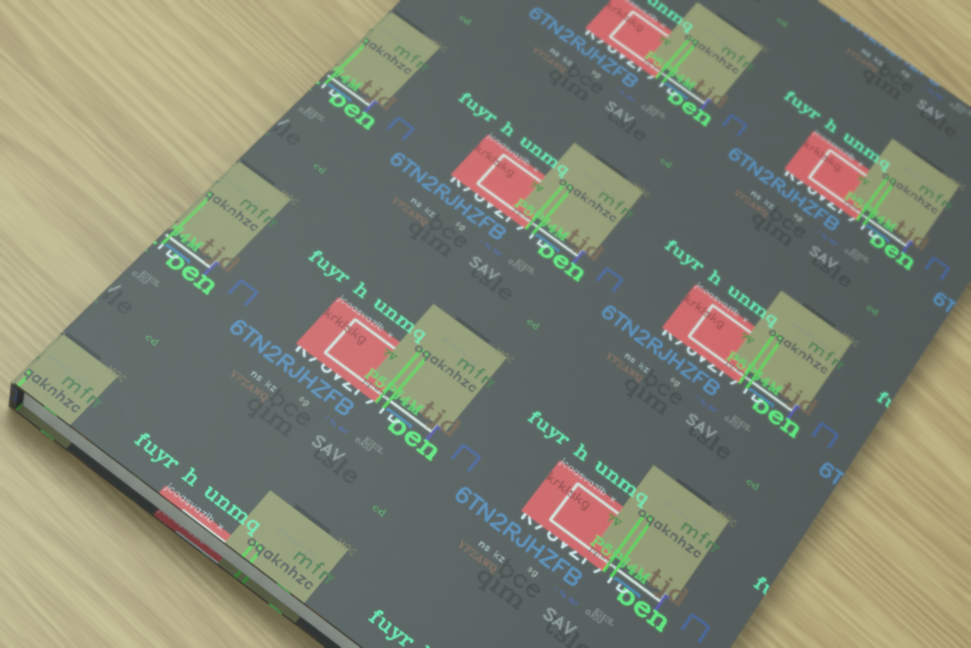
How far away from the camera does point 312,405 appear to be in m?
0.455

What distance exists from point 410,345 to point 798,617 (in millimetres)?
112

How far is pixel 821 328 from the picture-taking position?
50.2cm

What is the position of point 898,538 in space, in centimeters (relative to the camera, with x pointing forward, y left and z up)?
(49.2, -10.1, -5.3)

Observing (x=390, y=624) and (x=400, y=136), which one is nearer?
(x=390, y=624)

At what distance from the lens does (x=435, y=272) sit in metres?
0.482

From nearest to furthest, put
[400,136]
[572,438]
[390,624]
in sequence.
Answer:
[390,624] < [572,438] < [400,136]

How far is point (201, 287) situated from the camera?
1.520 ft

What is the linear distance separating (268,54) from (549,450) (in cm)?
13.3

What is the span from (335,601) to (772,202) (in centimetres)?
16.5

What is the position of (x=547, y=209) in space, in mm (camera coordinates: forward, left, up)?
(499, -15, 28)

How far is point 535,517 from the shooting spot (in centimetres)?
45.5

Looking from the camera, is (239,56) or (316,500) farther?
(239,56)

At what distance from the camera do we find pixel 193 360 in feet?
1.488

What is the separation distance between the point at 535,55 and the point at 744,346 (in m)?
0.096

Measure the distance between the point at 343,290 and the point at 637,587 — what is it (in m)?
0.098

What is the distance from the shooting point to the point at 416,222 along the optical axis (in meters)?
0.487

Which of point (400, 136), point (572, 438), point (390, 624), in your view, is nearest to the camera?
point (390, 624)

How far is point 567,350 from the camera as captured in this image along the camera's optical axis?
0.480 metres

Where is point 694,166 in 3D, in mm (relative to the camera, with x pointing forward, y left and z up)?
(518, -54, 41)

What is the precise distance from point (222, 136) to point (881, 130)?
0.581ft

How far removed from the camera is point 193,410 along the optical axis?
447 millimetres

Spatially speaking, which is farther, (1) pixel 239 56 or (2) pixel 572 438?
(1) pixel 239 56
